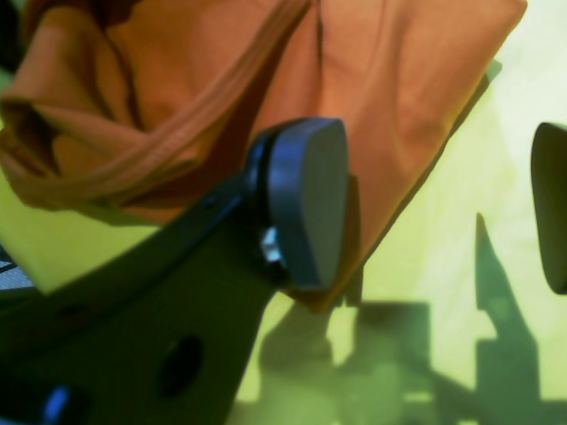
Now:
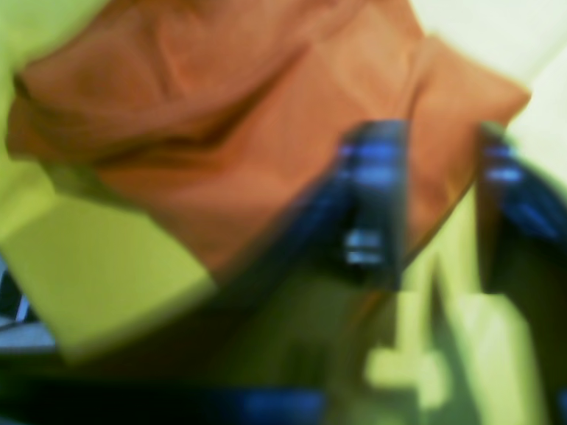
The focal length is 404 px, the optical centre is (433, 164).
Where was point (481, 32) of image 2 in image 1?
out of view
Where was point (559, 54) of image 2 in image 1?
out of view
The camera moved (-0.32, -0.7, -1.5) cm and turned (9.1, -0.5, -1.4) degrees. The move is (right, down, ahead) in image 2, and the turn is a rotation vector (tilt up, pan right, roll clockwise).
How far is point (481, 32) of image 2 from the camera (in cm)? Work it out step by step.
In image 1: out of view, so can't triangulate
Estimated depth ≈ 27.3 cm
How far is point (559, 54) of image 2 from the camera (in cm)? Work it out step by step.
In image 1: out of view, so can't triangulate
Estimated depth ≈ 27.8 cm
